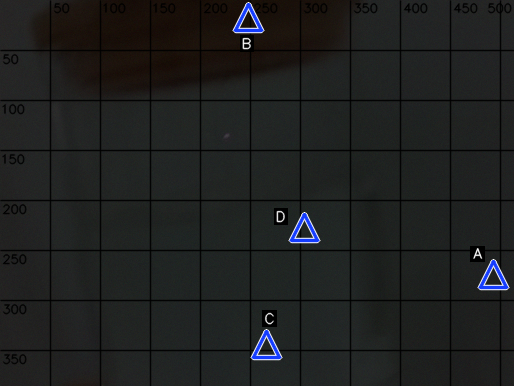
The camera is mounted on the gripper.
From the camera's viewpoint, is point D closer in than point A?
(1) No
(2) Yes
2
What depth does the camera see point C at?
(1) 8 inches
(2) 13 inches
2
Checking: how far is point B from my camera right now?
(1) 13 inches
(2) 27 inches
1
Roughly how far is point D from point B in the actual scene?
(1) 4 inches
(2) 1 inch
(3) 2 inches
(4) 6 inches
1
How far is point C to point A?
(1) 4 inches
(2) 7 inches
2
